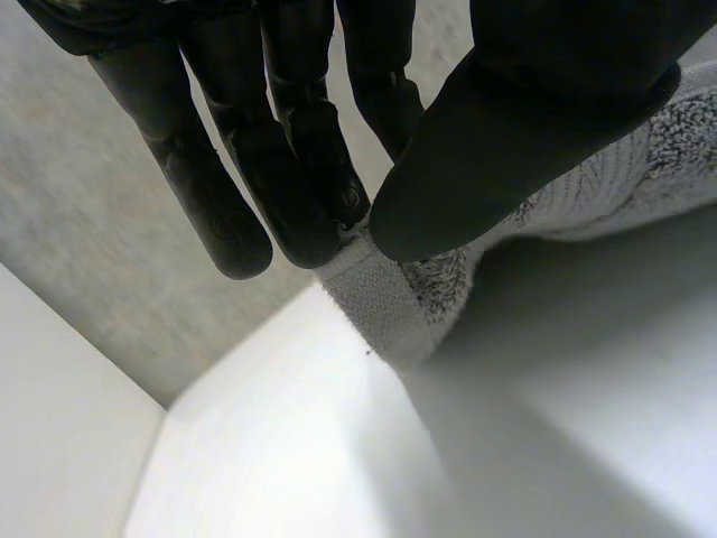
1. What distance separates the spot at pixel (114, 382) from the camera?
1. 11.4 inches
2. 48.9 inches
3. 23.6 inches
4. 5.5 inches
3
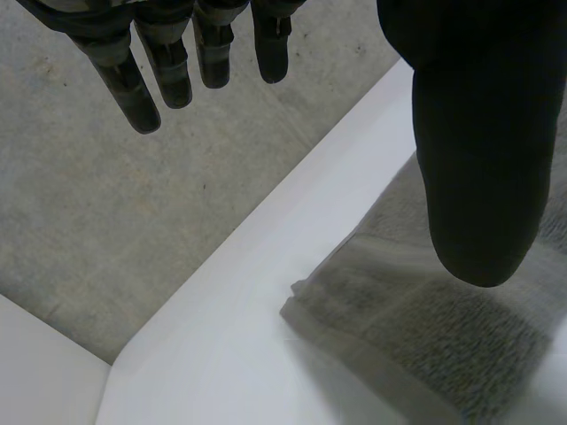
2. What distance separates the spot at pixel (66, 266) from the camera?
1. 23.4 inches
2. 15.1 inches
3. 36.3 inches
1
